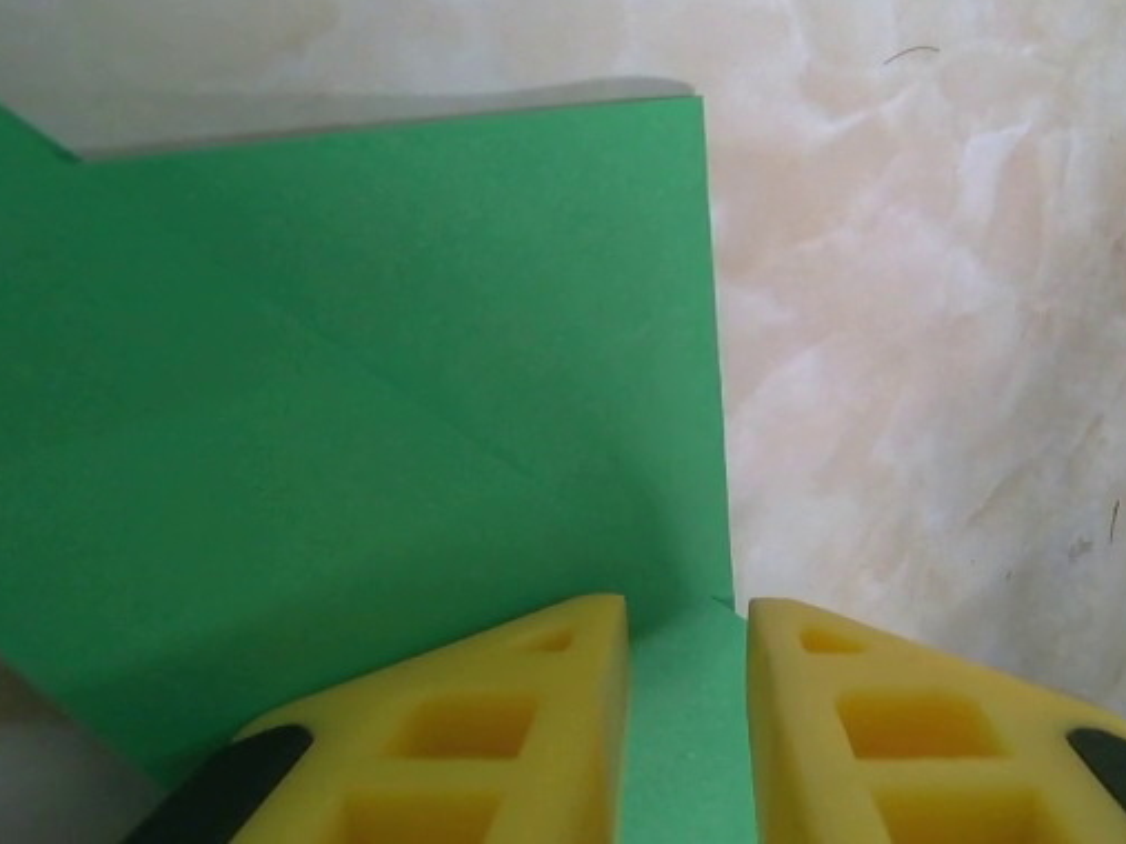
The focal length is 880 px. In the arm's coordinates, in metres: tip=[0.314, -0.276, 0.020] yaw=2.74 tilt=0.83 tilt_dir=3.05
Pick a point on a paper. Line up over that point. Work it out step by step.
Paper: at (385, 378)
Spot straight below the gripper: (655, 618)
Error right in the picture ≈ -0.029 m
Error up in the picture ≈ 0.034 m
Picture right, in the arm's axes = (cos(yaw), sin(yaw)) = (cos(2.74), sin(2.74)) = (-0.920, 0.391)
Picture up, in the arm's axes = (-sin(yaw), cos(yaw)) = (-0.391, -0.920)
Move = error right · picture right + error up · picture up = -0.029 · (-0.920, 0.391) + 0.034 · (-0.391, -0.920) = (0.013, -0.043) m
Target = tip + move = (0.314, -0.276) + (0.013, -0.043) = (0.327, -0.319) m
Length of the move = √(0.013² + (-0.043)²) = 0.045 m
Lined up already (within 0.02 m)? 0.045 ≥ 0.02, so no
